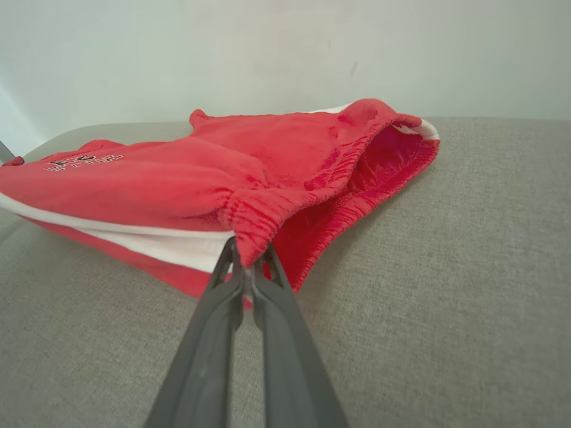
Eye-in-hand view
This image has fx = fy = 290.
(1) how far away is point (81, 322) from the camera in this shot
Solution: Approx. 17.2 cm.
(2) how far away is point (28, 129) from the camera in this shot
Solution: Approx. 98.9 cm.
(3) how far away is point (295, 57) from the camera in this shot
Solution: Approx. 46.2 cm.
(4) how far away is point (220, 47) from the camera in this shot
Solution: Approx. 50.0 cm.
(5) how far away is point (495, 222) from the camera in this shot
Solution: Approx. 17.4 cm.
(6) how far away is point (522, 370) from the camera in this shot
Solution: Approx. 11.7 cm.
